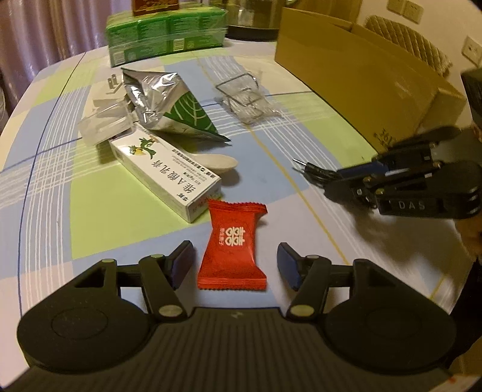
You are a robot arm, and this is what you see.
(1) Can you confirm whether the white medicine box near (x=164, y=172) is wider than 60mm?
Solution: no
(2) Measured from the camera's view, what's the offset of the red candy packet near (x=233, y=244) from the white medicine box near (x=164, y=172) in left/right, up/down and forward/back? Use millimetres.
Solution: 58mm to the right, 51mm down, 30mm back
